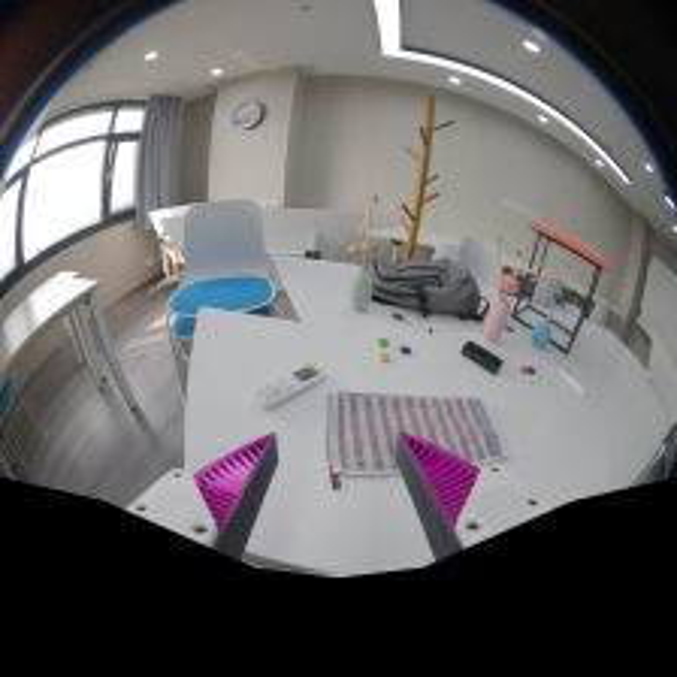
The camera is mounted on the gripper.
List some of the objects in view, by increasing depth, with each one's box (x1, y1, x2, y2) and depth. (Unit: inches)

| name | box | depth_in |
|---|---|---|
| striped cloth pouch | [326, 393, 505, 475] | 18.3 |
| white remote control | [254, 366, 323, 408] | 21.6 |
| pink bottle | [484, 296, 511, 342] | 30.1 |
| blue bottle | [532, 317, 553, 351] | 31.0 |
| gray backpack | [372, 257, 487, 320] | 35.8 |
| white chair | [166, 199, 275, 393] | 45.4 |
| white chair | [456, 236, 502, 299] | 66.0 |
| white chair | [532, 275, 562, 308] | 80.9 |

